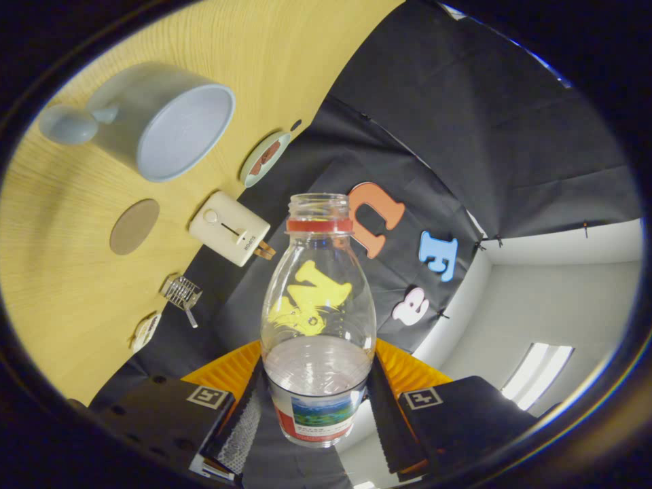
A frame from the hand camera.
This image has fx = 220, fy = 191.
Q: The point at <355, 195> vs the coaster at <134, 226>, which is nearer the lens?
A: The coaster at <134, 226>
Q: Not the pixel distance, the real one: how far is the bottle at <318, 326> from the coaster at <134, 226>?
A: 32.3 cm
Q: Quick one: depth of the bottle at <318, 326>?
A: 9.0 cm
